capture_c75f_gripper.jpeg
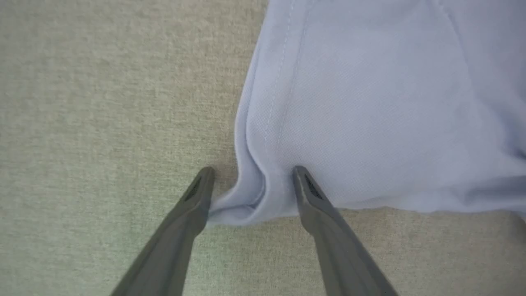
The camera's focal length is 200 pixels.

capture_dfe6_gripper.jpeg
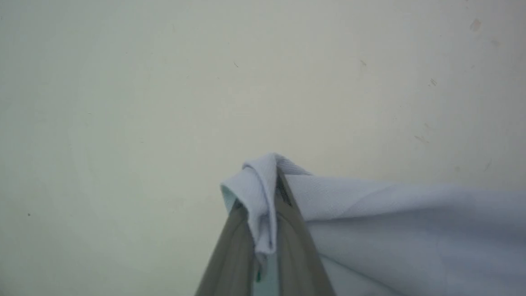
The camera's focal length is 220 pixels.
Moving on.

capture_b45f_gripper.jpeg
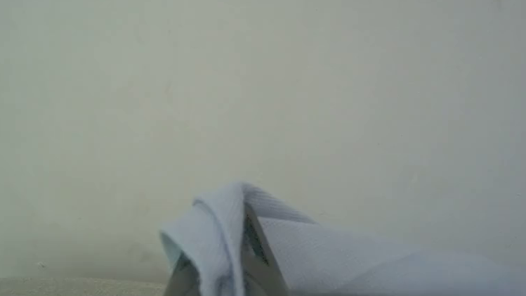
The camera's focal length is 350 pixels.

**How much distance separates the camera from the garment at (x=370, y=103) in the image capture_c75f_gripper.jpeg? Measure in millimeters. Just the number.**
102

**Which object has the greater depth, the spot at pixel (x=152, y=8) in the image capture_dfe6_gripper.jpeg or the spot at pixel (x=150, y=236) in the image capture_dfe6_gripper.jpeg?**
spot at pixel (x=150, y=236) in the image capture_dfe6_gripper.jpeg

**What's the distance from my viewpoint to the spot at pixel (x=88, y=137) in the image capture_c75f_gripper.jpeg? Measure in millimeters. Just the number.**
99

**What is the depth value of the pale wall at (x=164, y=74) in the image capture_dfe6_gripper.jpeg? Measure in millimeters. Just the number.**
363

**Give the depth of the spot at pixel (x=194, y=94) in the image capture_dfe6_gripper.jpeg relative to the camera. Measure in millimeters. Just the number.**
370

